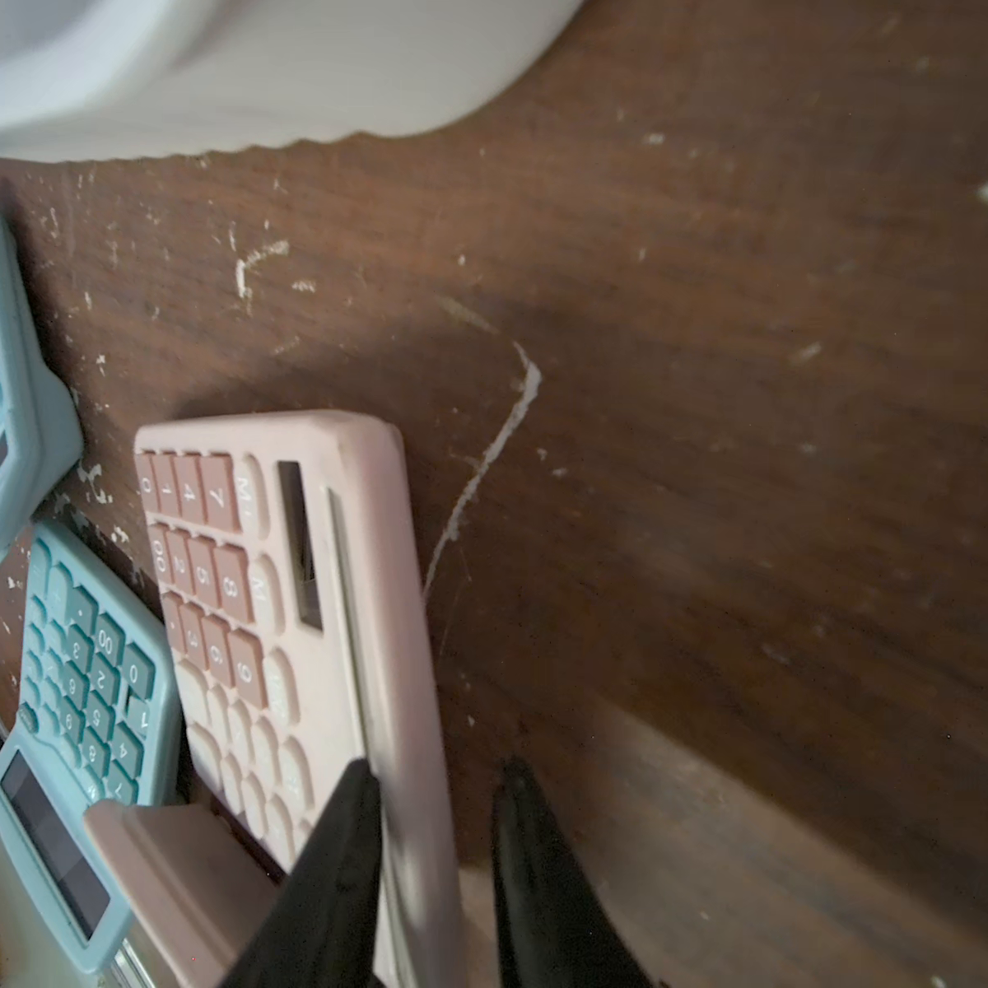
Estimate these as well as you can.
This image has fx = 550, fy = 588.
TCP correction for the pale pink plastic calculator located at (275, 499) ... left 4 centimetres / up 3 centimetres
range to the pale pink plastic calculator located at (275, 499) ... 12 centimetres
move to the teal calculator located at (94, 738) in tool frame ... left 14 centimetres / down 10 centimetres / forward 10 centimetres
